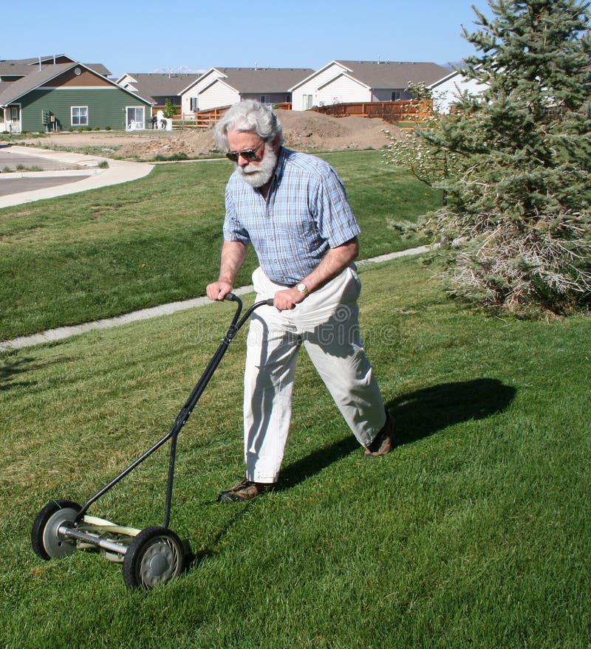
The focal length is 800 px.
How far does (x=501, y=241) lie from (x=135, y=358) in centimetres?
373

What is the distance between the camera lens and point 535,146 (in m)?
7.59

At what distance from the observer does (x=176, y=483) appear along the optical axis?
4488 millimetres

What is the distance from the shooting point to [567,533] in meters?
3.57

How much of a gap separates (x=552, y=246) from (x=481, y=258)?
685mm

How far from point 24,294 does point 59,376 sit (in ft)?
11.3

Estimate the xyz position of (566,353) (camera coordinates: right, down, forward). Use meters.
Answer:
(2.19, 0.23, 6.41)

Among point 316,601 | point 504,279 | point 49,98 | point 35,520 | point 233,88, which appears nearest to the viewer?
point 316,601

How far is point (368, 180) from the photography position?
1977 centimetres

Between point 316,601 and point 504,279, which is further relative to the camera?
point 504,279

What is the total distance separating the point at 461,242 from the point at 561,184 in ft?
3.62

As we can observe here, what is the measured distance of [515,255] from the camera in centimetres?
773

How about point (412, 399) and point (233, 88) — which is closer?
point (412, 399)

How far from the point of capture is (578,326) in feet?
24.0

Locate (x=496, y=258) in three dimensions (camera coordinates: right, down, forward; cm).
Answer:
(196, -65, 776)

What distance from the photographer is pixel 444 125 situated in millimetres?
7820

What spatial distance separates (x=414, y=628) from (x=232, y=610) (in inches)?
28.0

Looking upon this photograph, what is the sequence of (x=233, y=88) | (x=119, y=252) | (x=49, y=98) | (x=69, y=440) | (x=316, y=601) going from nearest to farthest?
(x=316, y=601), (x=69, y=440), (x=119, y=252), (x=49, y=98), (x=233, y=88)

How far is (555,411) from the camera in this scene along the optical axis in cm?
498

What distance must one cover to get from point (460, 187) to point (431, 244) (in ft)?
3.03

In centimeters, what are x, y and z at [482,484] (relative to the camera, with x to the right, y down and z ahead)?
(96, 82, 407)

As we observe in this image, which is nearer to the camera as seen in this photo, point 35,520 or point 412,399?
point 35,520

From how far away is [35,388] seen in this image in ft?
22.1
